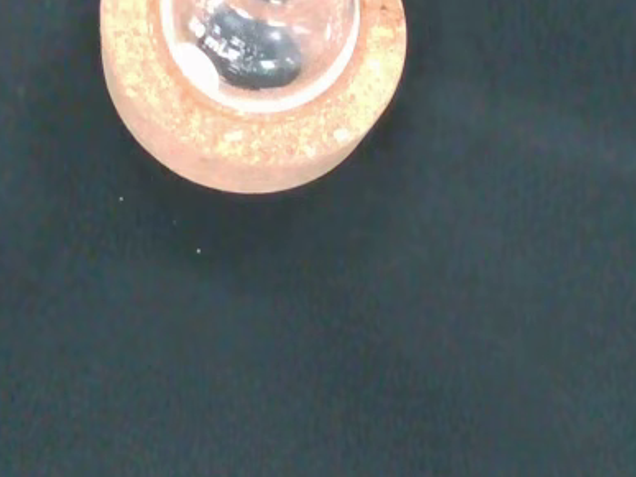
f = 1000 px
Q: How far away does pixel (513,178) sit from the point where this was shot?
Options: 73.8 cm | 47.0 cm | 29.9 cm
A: 29.9 cm
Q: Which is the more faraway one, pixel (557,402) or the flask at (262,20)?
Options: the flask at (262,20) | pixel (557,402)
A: pixel (557,402)
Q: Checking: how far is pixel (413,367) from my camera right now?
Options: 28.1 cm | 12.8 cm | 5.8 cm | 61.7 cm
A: 28.1 cm
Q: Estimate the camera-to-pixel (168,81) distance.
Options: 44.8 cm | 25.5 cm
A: 25.5 cm
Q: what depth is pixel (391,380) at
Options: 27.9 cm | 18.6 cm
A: 27.9 cm
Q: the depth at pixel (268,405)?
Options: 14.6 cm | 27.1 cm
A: 27.1 cm
